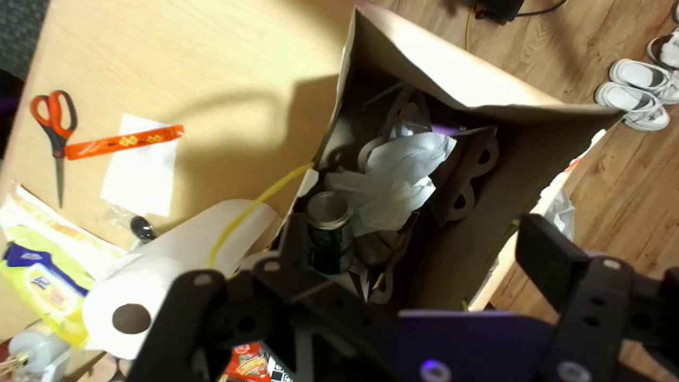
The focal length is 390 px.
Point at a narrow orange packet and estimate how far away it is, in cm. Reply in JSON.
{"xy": [114, 145], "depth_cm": 67.8}
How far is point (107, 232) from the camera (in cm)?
71.5
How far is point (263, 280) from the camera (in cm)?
10.8
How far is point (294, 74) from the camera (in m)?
0.639
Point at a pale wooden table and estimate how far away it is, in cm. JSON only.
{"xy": [238, 53], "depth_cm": 63.8}
